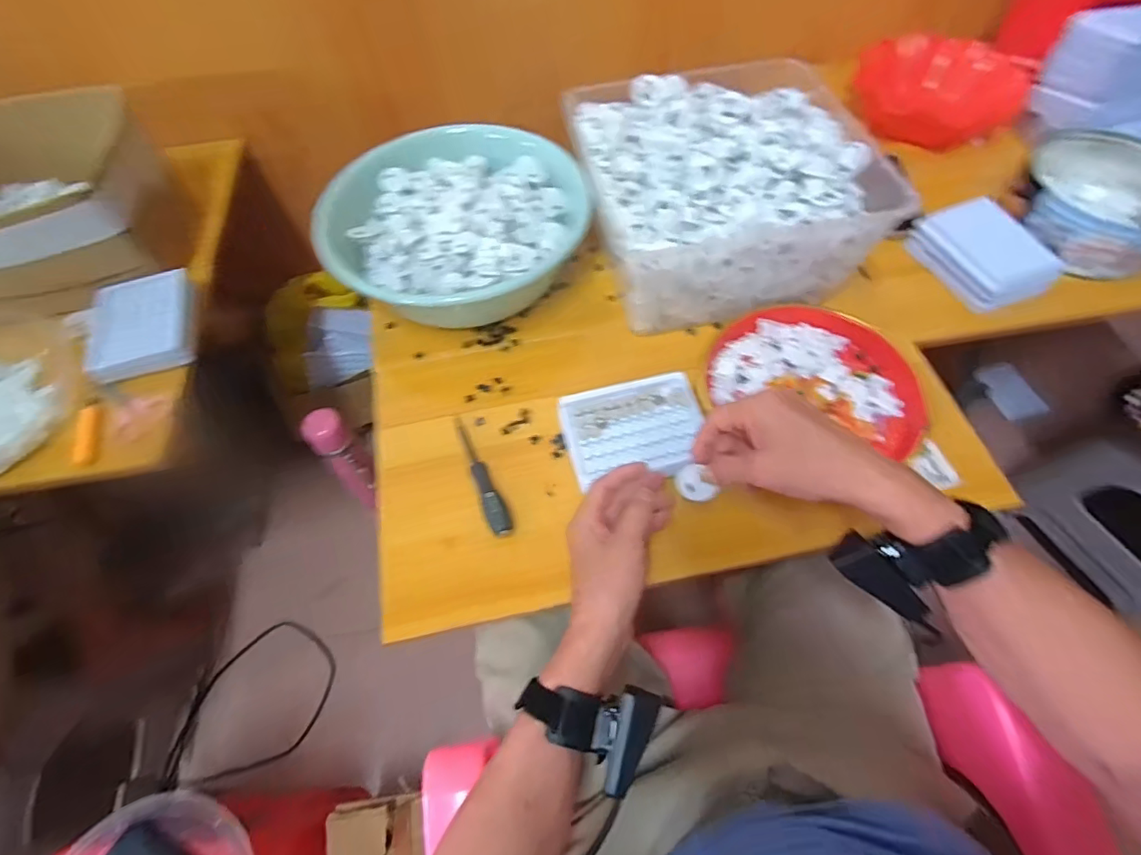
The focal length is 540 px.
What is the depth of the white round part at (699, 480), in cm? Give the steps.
Edge pixels: (684, 466), (710, 500)
Real size ≈ 3.6 cm
Size in pixels = √((710 − 684)² + (500 − 466)²) = 43 px
Distance from the camera = focal length × real size / size in pixels = 540 × 3.6 / 43 = 45.2 cm
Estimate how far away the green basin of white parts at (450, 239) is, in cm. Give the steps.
Edge pixels: (310, 226), (591, 226)
Real size ≈ 33.9 cm
Size in pixels = 591 − 310 = 281 px
Distance from the camera = focal length × real size / size in pixels = 540 × 33.9 / 281 = 65.1 cm
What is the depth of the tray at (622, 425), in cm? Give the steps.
Edge pixels: (564, 446), (703, 417)
Real size ≈ 14.1 cm
Size in pixels = √((703 − 564)² + (446 − 417)²) = 142 px
Distance from the camera = focal length × real size / size in pixels = 540 × 14.1 / 142 = 53.6 cm
